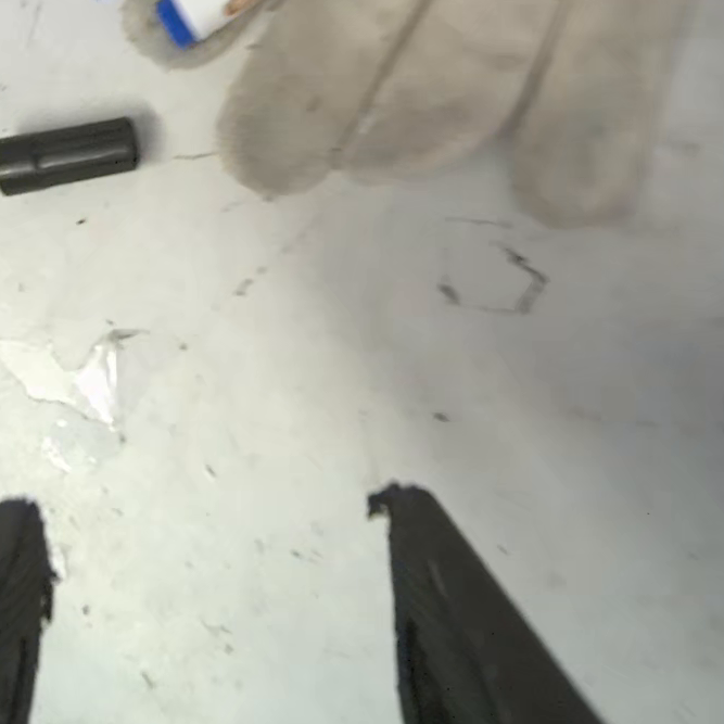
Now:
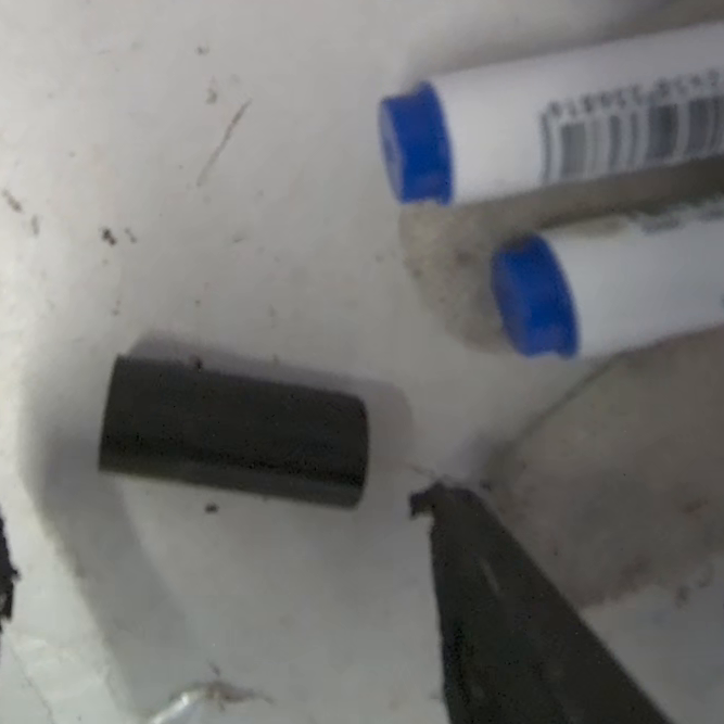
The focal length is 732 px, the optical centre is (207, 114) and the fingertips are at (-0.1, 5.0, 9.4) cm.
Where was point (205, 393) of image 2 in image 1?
[41, 141]
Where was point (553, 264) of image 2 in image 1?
out of view
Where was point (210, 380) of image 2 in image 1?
[43, 135]
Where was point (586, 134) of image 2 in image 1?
out of view
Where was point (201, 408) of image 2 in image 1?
[41, 141]
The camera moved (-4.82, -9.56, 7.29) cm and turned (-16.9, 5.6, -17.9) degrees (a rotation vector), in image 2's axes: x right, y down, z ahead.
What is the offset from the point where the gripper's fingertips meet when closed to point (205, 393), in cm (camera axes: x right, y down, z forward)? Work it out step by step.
In image 1: (41, 141)
Lens distortion: small
Corrected for the turn = (41, 141) rotated by (16.9, -5.6, 17.9) degrees = (-10, -147)
Parallax in y = -147 − 393 = -540 px
Pixels from centre = -147 − 114 = -261 px
Depth = (focal length × move down − pixels from centre × move ahead) ÷ parallax = (732 × (-9.56) − (-261) × 7.29) ÷ (-540) = (-6997.92 − (-1902.69)) ÷ (-540) = -5095.23 ÷ (-540) = 9.4 cm
Right of the camera ≈ 0.0 cm
Down from the camera ≈ 3.4 cm
From the fingertips = (right, down, depth) − fingertips = (0.0, 3.4, 9.4) − (-0.1, 5.0, 9.4) = (0.1, -1.6, 0.0) cm
Is that point where the fingertips would close? maybe
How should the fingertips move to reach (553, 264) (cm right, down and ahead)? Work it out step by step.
In image 1: out of view, so can't triangulate
Depth ≈ 8.5 cm
Right of the camera = (x − centre x) × depth ÷ focal length = (553 − 207) × 8.5 ÷ 732 = 4.0 cm
Down from the camera = (y − centre y) × depth ÷ focal length = (264 − 114) × 8.5 ÷ 732 = 1.7 cm
From the fingertips = (right, down, depth) − fingertips = (4.0, 1.7, 8.5) − (-0.1, 5.0, 9.4) = (4.1, -3.3, -0.9) cm
Is that point where the fingertips would close? no
